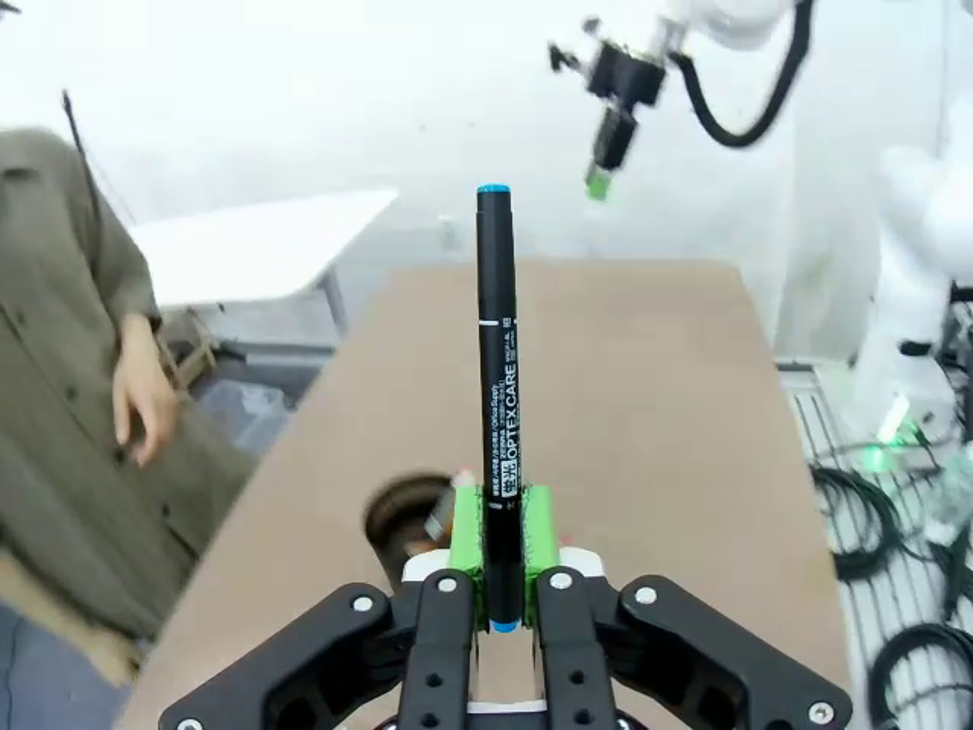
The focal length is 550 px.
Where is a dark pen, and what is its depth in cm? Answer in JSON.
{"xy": [496, 412], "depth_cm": 13.2}
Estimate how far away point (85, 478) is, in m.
0.498
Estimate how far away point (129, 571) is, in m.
0.541
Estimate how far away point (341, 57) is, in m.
1.630
